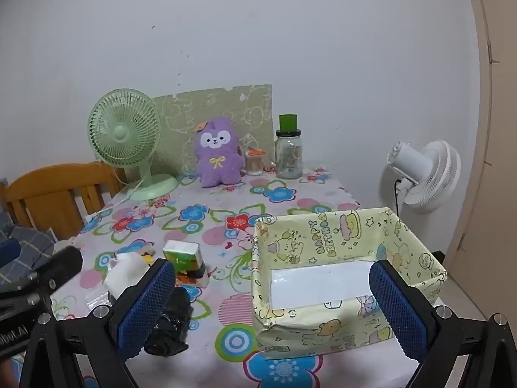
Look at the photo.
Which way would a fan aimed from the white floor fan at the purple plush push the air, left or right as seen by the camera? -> left
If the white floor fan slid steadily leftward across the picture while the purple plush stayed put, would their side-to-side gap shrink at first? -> yes
